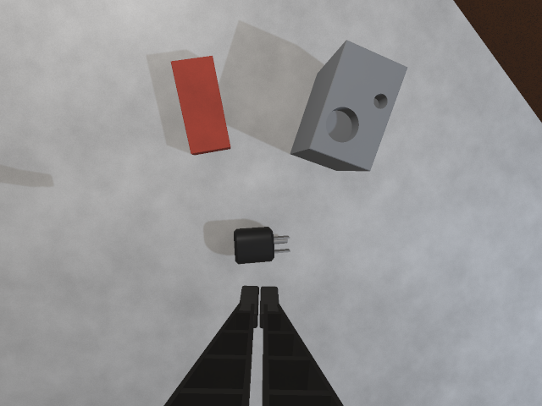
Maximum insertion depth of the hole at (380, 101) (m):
0.012
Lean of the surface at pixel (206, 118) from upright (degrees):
90
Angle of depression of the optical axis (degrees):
80
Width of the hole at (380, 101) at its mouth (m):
0.011
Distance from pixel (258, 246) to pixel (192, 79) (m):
0.150
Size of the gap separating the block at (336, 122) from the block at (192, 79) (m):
0.056
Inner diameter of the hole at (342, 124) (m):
0.025
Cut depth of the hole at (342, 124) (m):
0.012
